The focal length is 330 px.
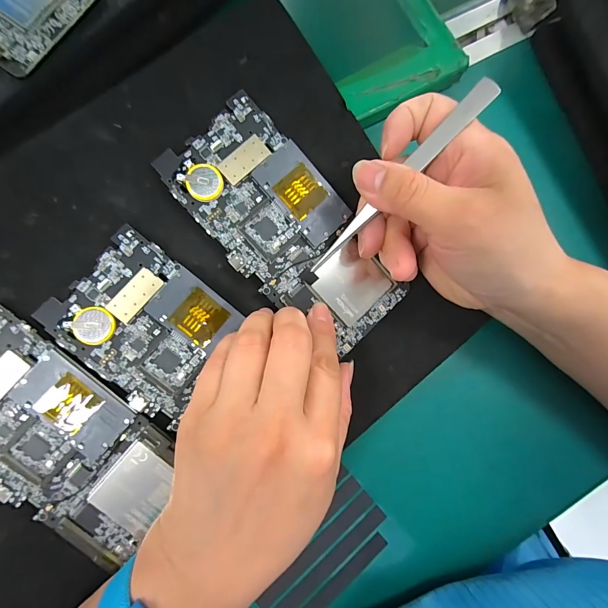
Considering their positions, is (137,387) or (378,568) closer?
(137,387)

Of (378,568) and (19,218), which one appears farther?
(378,568)

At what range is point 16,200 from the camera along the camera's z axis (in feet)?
0.570

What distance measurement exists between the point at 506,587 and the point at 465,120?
9.66 inches

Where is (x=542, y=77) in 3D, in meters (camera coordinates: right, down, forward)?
(0.186, -0.177, 0.255)

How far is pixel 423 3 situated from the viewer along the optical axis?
0.764 feet

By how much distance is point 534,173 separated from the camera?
24.6 cm

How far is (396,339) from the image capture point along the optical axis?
0.695 ft

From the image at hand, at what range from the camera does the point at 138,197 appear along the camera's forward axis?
18.6 cm

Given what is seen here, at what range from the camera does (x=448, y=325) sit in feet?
0.702

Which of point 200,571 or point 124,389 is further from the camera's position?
point 124,389

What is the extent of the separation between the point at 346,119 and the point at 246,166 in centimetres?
7.5

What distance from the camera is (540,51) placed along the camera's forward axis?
0.818 feet

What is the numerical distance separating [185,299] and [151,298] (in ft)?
0.060

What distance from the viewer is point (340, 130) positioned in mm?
206

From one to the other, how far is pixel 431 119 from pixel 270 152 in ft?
0.290

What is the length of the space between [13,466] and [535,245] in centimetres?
28.8

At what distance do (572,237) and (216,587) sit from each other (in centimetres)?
31.0

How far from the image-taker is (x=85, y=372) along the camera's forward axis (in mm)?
175

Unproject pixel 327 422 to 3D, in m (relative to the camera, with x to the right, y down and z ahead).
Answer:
(0.011, 0.053, 0.148)

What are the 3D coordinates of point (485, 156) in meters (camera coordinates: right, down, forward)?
(0.084, -0.069, 0.152)
